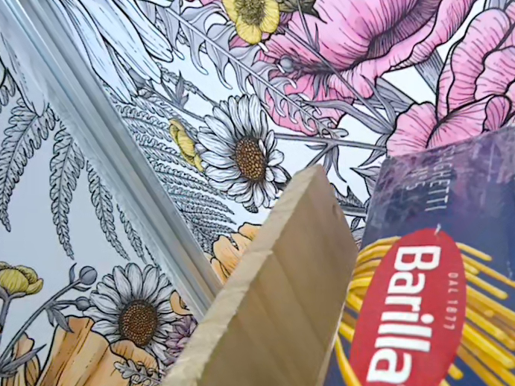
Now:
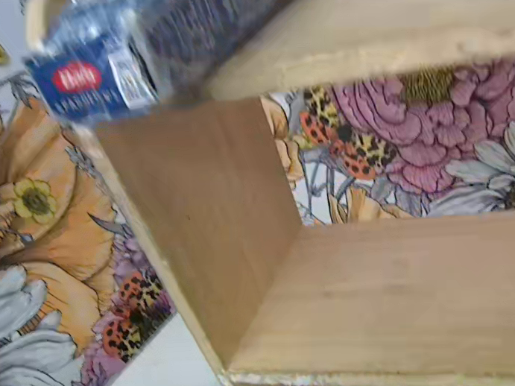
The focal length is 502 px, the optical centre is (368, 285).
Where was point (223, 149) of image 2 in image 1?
out of view
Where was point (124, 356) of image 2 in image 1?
out of view
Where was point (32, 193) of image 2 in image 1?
out of view
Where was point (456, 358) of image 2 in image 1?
out of view
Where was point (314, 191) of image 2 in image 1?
hidden
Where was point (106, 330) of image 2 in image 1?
out of view
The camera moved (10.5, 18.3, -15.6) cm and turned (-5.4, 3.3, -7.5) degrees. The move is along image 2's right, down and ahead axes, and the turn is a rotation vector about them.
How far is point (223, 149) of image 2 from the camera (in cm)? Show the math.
In image 1: out of view, so can't triangulate
Depth ~ 41.6 cm
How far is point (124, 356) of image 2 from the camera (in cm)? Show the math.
In image 1: out of view, so can't triangulate
Depth ~ 86.9 cm
